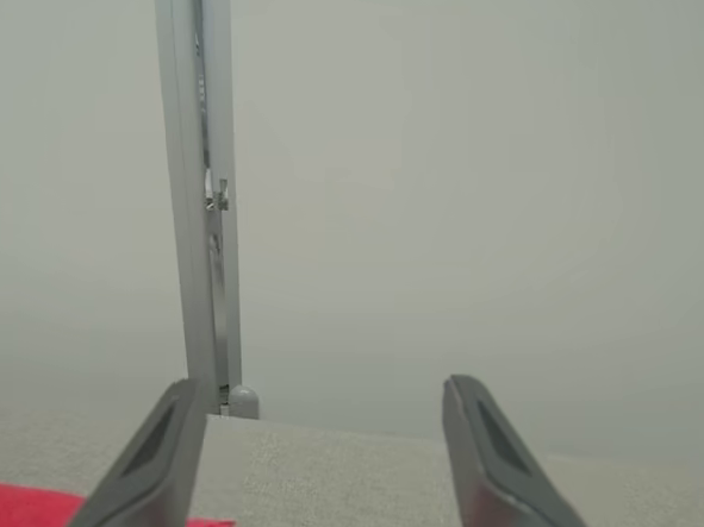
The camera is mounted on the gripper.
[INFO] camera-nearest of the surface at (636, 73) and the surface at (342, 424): the surface at (636, 73)
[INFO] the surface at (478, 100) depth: 60.5 cm
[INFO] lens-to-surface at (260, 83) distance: 63.3 cm
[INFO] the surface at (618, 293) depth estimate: 63.1 cm
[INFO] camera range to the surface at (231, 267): 69.6 cm
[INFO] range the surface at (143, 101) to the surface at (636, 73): 49.0 cm
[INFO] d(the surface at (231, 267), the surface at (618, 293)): 42.8 cm
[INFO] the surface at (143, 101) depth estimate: 64.5 cm
